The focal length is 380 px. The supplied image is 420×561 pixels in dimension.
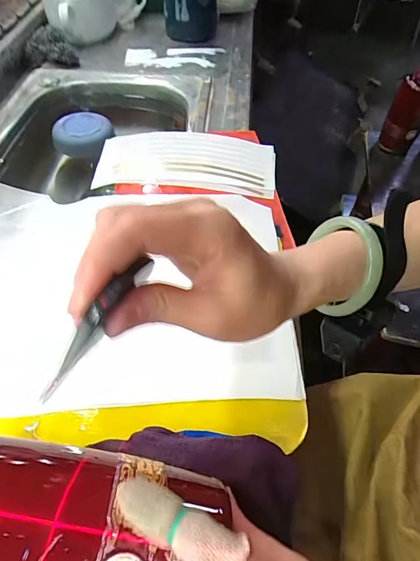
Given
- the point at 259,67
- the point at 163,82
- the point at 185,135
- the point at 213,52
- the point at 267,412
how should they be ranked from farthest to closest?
the point at 259,67 → the point at 213,52 → the point at 163,82 → the point at 185,135 → the point at 267,412

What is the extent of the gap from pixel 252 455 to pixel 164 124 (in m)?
0.67

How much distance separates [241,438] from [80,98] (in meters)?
0.69

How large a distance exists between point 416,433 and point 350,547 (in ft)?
0.40

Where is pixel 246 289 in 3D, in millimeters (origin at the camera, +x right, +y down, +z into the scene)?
(19, 4, 198)

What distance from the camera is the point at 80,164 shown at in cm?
65.5

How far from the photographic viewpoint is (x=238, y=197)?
51.0 cm

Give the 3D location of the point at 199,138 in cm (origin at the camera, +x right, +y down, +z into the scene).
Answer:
(-1.6, -21.5, 58.3)

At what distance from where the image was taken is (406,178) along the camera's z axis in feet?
3.15

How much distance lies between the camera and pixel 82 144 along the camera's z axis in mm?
653

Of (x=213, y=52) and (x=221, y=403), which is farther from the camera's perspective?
(x=213, y=52)

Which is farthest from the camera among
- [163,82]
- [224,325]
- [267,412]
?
[163,82]

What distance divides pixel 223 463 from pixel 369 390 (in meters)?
0.22

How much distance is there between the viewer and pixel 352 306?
0.924ft

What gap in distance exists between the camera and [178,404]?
0.34 metres

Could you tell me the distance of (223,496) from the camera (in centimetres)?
23.4

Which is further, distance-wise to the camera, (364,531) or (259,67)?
(259,67)

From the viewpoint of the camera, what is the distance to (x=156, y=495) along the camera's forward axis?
19.4 cm

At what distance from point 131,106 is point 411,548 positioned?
770 millimetres

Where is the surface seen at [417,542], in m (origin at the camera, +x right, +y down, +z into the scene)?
(0.163, 0.206, 0.302)

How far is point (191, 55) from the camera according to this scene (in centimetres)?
79.2

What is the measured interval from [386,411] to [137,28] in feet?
2.99
